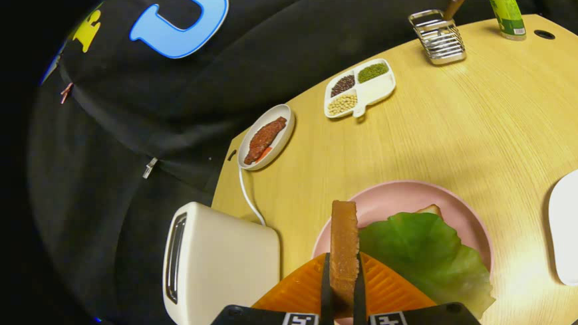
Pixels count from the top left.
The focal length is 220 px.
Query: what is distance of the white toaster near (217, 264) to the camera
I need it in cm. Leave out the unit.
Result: 23.1
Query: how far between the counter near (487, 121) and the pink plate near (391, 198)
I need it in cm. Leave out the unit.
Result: 17.6
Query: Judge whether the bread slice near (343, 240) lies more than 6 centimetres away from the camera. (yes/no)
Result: Yes.
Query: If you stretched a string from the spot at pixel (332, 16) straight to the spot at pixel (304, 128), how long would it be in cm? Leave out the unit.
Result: 33.5
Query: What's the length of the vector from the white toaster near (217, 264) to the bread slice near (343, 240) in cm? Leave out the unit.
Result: 19.1
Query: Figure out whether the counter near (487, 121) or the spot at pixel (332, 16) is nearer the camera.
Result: counter near (487, 121)
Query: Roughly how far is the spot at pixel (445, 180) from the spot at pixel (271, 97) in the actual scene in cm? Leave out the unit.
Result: 59.1
